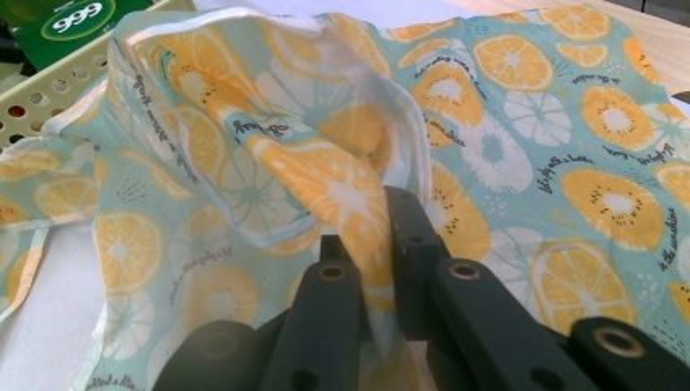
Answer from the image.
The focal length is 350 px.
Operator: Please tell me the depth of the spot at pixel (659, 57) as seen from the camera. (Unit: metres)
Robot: 0.268 metres
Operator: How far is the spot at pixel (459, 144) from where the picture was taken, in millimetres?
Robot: 228 millimetres
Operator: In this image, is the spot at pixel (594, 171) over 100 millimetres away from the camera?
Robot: yep
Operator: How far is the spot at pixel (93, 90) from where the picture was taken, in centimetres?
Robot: 22.3 centimetres
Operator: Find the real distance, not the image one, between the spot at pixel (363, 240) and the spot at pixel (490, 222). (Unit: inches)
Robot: 5.1 inches
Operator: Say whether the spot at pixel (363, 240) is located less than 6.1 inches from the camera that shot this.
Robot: yep
